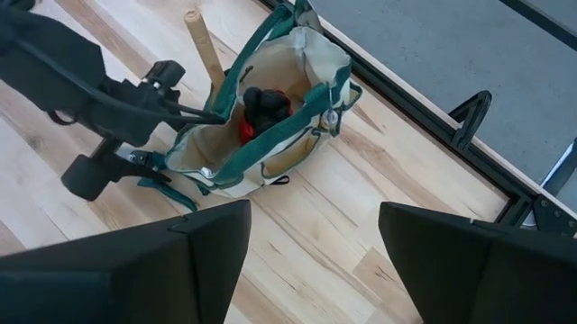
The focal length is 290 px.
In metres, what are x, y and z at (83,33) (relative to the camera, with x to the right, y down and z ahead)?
(-0.318, -0.202, 0.454)

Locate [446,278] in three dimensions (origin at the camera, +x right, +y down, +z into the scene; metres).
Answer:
(0.039, 0.029, 0.073)

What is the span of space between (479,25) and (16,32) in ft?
6.04

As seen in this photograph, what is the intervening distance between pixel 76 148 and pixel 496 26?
1862 mm

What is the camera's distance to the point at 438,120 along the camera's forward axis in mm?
421

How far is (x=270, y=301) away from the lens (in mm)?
366

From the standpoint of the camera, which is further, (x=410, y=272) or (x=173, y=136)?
(x=173, y=136)

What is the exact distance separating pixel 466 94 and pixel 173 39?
1.39 m

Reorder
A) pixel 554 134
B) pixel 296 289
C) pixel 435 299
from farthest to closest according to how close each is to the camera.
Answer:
pixel 554 134 > pixel 296 289 > pixel 435 299

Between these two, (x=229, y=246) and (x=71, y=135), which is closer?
(x=229, y=246)

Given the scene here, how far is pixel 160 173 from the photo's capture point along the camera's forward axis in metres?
0.39

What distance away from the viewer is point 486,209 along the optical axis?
0.40 meters

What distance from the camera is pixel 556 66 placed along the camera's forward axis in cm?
144.3

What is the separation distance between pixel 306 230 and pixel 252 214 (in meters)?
0.07

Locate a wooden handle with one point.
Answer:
[204, 45]

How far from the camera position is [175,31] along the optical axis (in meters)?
0.46

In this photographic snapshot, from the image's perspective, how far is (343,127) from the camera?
0.43 m

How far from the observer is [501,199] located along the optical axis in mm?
407
